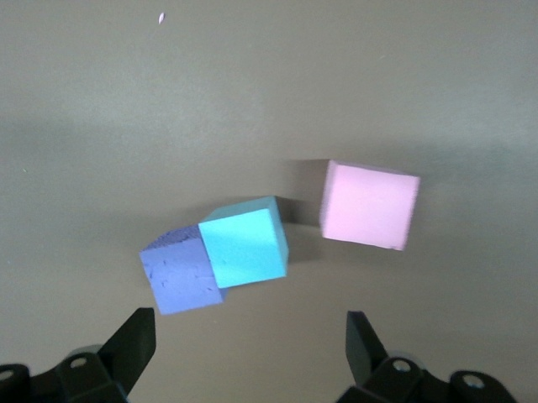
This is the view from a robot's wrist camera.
Tell me how far the end effector's fingertips are from the blue block at (176,264). Measure in inches.
5.3
How far does the pink block at (368,201) sit to either side of the jaws, in inches?
right by 3.4
